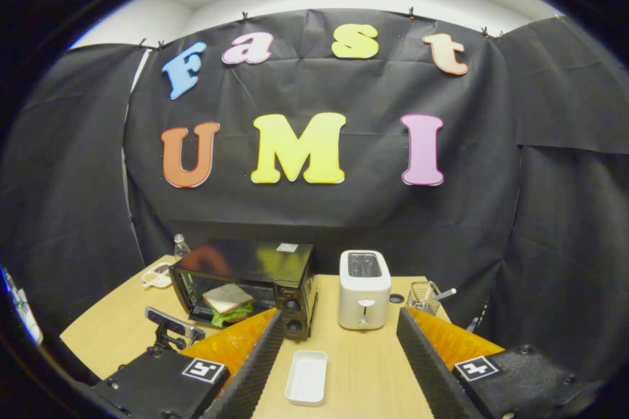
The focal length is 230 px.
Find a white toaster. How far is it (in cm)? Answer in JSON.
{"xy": [362, 266], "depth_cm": 55.5}
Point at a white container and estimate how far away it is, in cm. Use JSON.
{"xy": [304, 391], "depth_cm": 32.0}
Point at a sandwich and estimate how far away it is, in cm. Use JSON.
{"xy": [228, 299], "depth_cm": 51.5}
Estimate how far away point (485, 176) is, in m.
0.729
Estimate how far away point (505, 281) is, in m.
0.727
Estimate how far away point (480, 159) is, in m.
0.718
